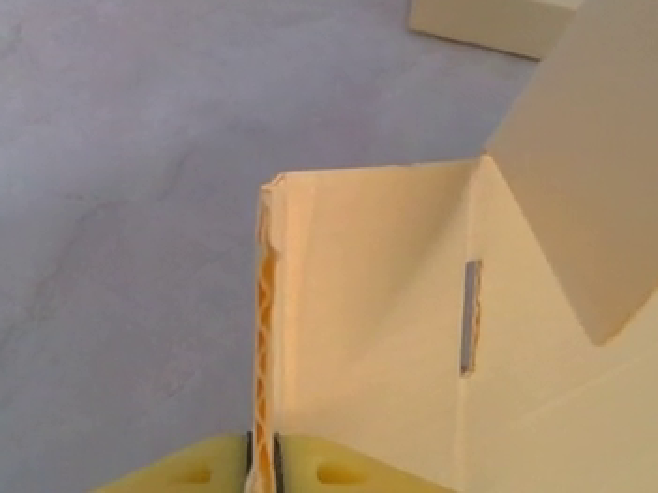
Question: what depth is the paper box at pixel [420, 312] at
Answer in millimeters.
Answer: About 117 millimeters.

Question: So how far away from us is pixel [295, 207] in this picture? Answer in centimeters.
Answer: It's 9.4 centimeters away.

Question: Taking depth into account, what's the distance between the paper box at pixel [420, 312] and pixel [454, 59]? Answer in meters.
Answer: Around 0.373 meters, point to point.

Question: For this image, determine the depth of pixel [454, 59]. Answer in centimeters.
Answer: About 46.1 centimeters from the camera.

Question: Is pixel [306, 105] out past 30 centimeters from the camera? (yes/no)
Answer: Yes

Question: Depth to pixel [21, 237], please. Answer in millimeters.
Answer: It's 334 millimeters away.

